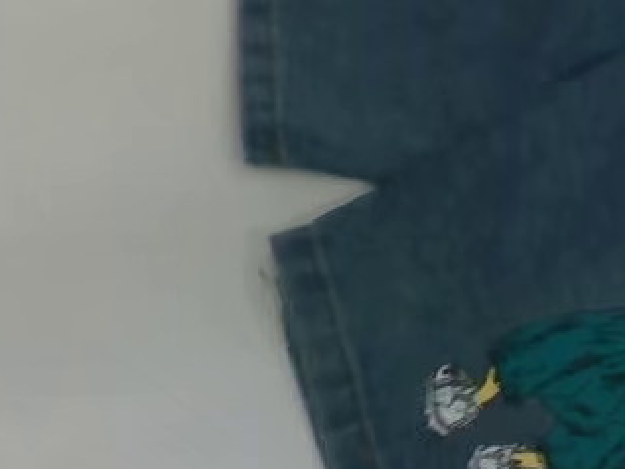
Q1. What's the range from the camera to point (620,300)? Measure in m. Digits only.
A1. 0.392

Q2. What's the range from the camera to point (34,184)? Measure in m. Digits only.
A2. 0.439

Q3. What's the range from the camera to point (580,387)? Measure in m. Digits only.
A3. 0.383

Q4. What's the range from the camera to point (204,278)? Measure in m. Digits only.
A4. 0.420

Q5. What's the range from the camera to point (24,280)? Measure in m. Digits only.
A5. 0.425

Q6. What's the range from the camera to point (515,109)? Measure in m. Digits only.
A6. 0.423

